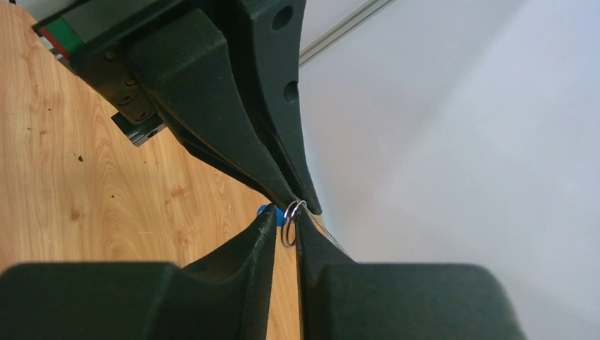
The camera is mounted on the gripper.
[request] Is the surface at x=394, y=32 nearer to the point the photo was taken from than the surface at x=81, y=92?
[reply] no
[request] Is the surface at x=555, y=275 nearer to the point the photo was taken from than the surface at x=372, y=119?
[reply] yes
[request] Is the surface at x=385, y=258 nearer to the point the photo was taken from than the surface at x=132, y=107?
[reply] no
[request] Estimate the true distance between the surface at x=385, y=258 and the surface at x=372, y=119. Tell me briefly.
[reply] Estimated: 0.366 m.
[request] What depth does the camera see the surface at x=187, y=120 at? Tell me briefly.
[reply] Looks like 0.084 m.
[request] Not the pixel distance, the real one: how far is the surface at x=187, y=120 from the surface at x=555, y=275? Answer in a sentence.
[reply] My estimate is 0.757 m.
